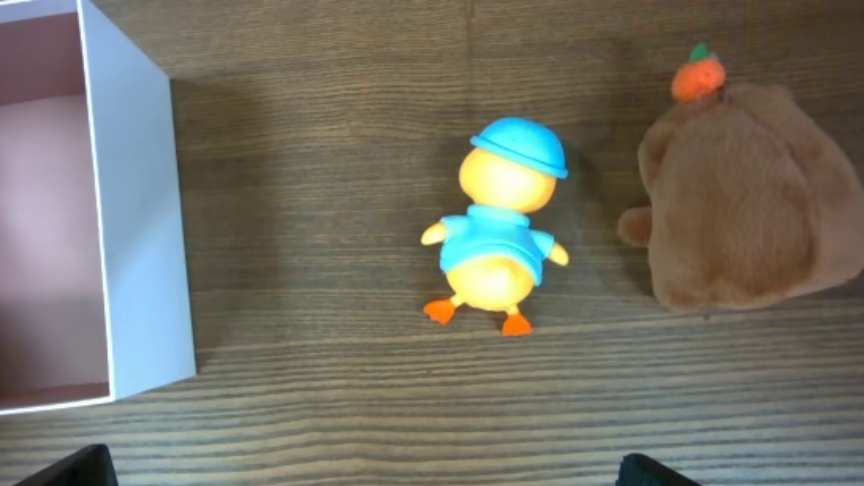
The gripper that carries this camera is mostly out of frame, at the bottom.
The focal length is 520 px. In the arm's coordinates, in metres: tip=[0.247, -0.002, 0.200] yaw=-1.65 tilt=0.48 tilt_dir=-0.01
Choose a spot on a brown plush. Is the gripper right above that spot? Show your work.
Brown plush: at (755, 228)
Going straight down, the gripper lands at: (389, 360)
Gap right in the picture ≈ 0.162 m
Gap up in the picture ≈ 0.066 m
Picture right, in the arm's axes = (cos(yaw), sin(yaw)) = (cos(-1.65), sin(-1.65)) = (-0.079, -0.997)
Picture up, in the arm's axes = (-sin(yaw), cos(yaw)) = (0.997, -0.079)
Move = gap right × picture right + gap up × picture up = 0.162 × (-0.079, -0.997) + 0.066 × (0.997, -0.079) = (0.053, -0.167) m
New position = tip + move = (0.247, -0.002) + (0.053, -0.167) = (0.300, -0.169) m
Distance to move = √(0.053² + (-0.167)²) = 0.175 m
Lined up (within 0.02 m)? 0.175 ≥ 0.02, so no
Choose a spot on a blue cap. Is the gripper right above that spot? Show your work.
Blue cap: at (513, 136)
Going straight down, the gripper lands at: (389, 360)
Gap right in the picture ≈ 0.064 m
Gap up in the picture ≈ 0.118 m
Picture right, in the arm's axes = (cos(yaw), sin(yaw)) = (cos(-1.65), sin(-1.65)) = (-0.079, -0.997)
Picture up, in the arm's axes = (-sin(yaw), cos(yaw)) = (0.997, -0.079)
Move = gap right × picture right + gap up × picture up = 0.064 × (-0.079, -0.997) + 0.118 × (0.997, -0.079) = (0.113, -0.073) m
New position = tip + move = (0.247, -0.002) + (0.113, -0.073) = (0.360, -0.075) m
Distance to move = √(0.113² + (-0.073)²) = 0.135 m
Lined up (within 0.02 m)? 0.135 ≥ 0.02, so no
